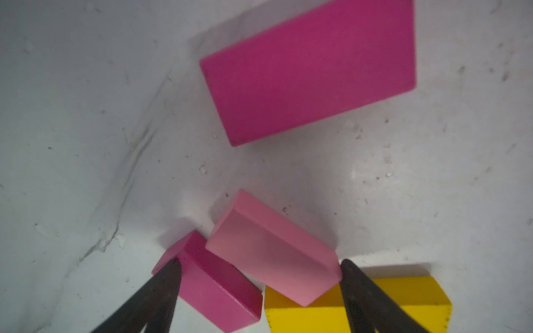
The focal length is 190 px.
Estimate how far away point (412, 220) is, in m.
0.089
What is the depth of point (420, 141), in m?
0.075
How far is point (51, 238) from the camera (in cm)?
12.2
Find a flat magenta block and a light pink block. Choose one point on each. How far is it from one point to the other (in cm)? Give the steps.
Flat magenta block: at (308, 68), depth ≈ 5.6 cm
Light pink block: at (271, 253), depth ≈ 8.8 cm
Offset across the image ≈ 6.7 cm
Depth offset = 8.8 - 5.6 = 3.2 cm
Straight-line distance = √(offset across the image² + depth offset²) = √(6.7² + 3.2²) = 7.4 cm
